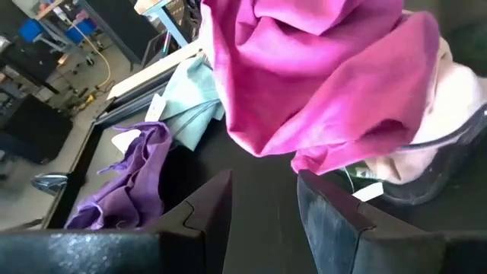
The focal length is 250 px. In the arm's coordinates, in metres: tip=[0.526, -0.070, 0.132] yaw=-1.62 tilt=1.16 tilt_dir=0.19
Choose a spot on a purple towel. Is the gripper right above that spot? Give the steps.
Purple towel: pixel (125, 205)
Where the gripper would land: (336, 263)
Error right in the image: about -0.209 m
Error up in the image: about 0.076 m
Image right, in the arm's axes = (cos(yaw), sin(yaw)) = (cos(-1.62), sin(-1.62)) = (-0.049, -0.999)
Image up, in the arm's axes = (-sin(yaw), cos(yaw)) = (0.999, -0.049)
Move = error right * image right + error up * image up = -0.209 * (-0.049, -0.999) + 0.076 * (0.999, -0.049) = (0.086, 0.205) m
Goal = tip + move = (0.526, -0.070) + (0.086, 0.205) = (0.612, 0.135) m
Length of the move = sqrt(0.086^2 + 0.205^2) = 0.222 m
Lined up (within 0.02 m)? 0.222 >= 0.02, so no
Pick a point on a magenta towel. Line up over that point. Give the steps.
Magenta towel: pixel (293, 40)
Where the gripper would land: (336, 263)
Error right in the image: about 0.027 m (as if seen from straight overhead; perspective puts the point's pixel left of the landing spot)
Error up in the image: about 0.105 m
Image right, in the arm's axes = (cos(yaw), sin(yaw)) = (cos(-1.62), sin(-1.62)) = (-0.049, -0.999)
Image up, in the arm's axes = (-sin(yaw), cos(yaw)) = (0.999, -0.049)
Move = error right * image right + error up * image up = 0.027 * (-0.049, -0.999) + 0.105 * (0.999, -0.049) = (0.104, -0.032) m
Goal = tip + move = (0.526, -0.070) + (0.104, -0.032) = (0.630, -0.102) m
Length of the move = sqrt(0.104^2 + (-0.032)^2) = 0.109 m
Lined up before moving (within 0.02 m)? 0.109 >= 0.02, so no
